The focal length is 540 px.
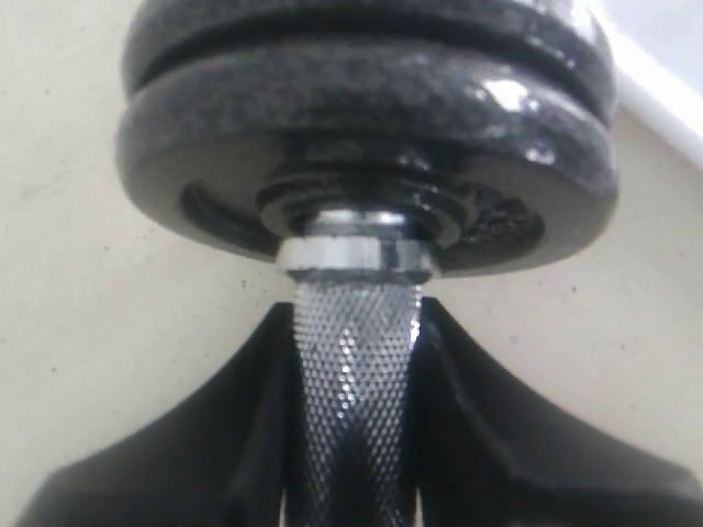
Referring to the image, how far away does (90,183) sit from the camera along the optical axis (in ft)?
0.572

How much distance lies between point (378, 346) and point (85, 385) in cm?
11.0

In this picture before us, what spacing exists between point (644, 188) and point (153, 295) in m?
0.148

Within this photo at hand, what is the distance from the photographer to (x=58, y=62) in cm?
18.6

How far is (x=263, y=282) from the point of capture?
6.37 inches

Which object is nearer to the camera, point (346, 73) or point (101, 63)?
point (346, 73)

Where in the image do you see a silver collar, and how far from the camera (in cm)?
[352, 255], 8.8 cm

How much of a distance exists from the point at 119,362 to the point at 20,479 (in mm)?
42

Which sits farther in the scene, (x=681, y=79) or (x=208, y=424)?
(x=681, y=79)

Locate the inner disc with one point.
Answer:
(363, 143)

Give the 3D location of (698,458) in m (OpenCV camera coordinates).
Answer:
(0.090, 0.057, 0.141)

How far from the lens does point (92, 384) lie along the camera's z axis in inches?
6.30

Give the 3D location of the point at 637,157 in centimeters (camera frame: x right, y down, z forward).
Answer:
(8.4, -2.4, 16.0)

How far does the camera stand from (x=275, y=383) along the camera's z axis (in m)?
0.086

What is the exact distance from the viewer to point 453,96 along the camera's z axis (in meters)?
0.066

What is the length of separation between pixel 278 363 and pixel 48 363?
107 millimetres

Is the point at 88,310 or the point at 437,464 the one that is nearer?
the point at 437,464

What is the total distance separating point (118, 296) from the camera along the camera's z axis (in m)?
0.165

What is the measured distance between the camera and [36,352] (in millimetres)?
164
